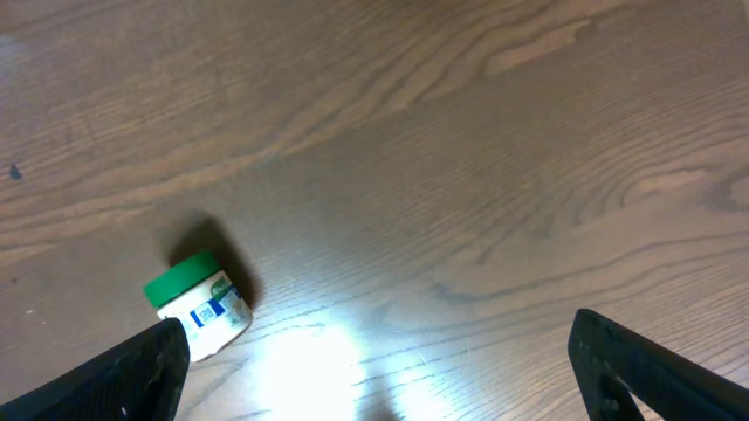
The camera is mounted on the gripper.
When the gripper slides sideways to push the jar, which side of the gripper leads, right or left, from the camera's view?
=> left
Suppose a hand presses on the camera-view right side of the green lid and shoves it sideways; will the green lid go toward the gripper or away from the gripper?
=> away from the gripper
